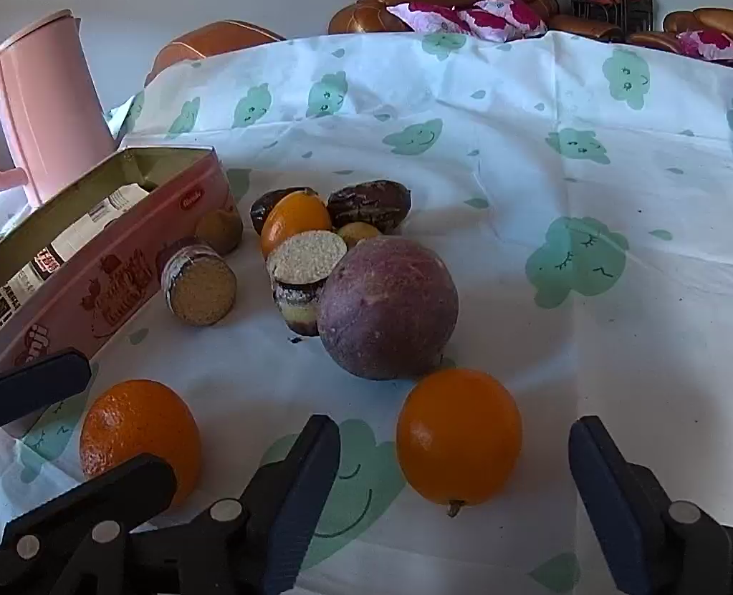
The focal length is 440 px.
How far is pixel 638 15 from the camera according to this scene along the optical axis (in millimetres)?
2767

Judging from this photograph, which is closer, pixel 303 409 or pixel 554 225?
pixel 303 409

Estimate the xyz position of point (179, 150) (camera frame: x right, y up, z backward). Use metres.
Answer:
(-0.135, 0.101, -0.277)

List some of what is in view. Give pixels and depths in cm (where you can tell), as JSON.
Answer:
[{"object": "purple round fruit", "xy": [387, 307], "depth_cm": 12.8}, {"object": "pink kettle", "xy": [41, 102]}, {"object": "small orange", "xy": [459, 437], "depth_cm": 10.7}]

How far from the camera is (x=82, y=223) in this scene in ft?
1.012

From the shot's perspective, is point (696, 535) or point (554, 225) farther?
point (554, 225)

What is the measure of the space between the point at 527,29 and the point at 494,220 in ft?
9.823

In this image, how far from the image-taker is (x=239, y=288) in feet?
0.716

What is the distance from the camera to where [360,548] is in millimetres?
114

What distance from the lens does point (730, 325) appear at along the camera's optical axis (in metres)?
0.141

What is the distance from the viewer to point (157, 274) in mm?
230

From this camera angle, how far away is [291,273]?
6.80 inches

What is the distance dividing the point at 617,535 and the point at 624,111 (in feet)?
1.188

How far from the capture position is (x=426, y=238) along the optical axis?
221 millimetres

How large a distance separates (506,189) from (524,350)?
0.123 m

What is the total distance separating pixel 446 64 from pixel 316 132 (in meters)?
0.135

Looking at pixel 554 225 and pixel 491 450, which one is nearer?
pixel 491 450

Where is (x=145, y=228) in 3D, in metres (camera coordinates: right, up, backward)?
(-0.122, 0.037, -0.217)
